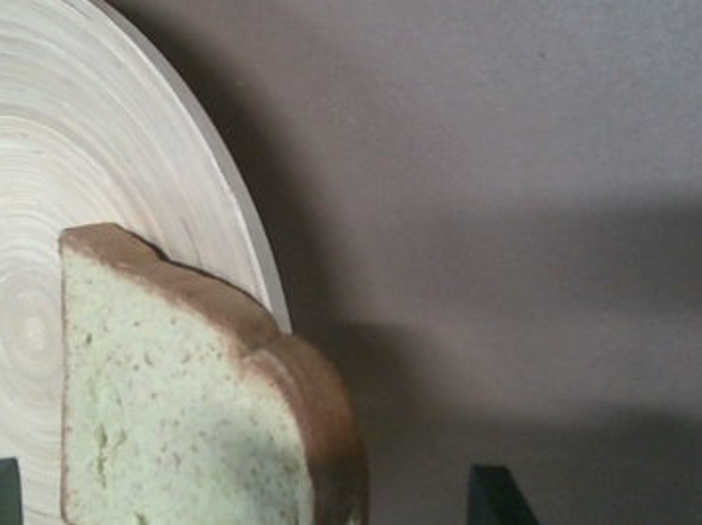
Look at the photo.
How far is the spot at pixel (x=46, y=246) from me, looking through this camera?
about 12.0 inches
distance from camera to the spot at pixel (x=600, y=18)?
about 7.9 inches
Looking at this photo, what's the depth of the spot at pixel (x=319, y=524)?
about 7.5 inches
